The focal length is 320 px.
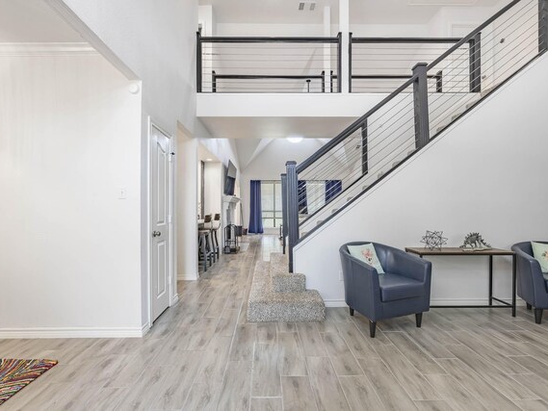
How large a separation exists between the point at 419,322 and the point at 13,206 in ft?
13.3

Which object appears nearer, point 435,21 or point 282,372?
point 282,372

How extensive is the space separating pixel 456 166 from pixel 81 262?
4213 mm

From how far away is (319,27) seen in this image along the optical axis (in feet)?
22.7

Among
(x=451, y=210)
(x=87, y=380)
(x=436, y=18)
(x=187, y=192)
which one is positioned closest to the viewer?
(x=87, y=380)

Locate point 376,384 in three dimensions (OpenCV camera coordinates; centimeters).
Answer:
(69, 122, 216)

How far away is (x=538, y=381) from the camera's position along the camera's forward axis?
2210 millimetres

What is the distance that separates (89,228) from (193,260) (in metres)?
2.33

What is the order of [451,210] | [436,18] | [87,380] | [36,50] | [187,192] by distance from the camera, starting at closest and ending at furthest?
[87,380]
[36,50]
[451,210]
[187,192]
[436,18]

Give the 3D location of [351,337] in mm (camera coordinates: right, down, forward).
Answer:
(709, 1220, 2937)

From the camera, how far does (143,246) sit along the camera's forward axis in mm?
2923

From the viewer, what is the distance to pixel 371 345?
2.78m

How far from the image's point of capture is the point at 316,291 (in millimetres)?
3710

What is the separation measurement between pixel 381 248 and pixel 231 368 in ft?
7.04

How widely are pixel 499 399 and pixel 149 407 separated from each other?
7.07ft

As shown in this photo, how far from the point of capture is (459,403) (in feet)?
6.41

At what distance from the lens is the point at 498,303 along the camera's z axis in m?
3.85

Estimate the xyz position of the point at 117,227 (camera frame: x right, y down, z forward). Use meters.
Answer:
(-1.44, 0.20, 2.88)

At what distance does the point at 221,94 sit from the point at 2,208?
10.5ft

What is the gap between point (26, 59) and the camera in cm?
285

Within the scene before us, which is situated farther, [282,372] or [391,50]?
[391,50]

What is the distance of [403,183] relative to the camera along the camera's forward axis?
3861mm

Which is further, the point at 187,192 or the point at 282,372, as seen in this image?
the point at 187,192
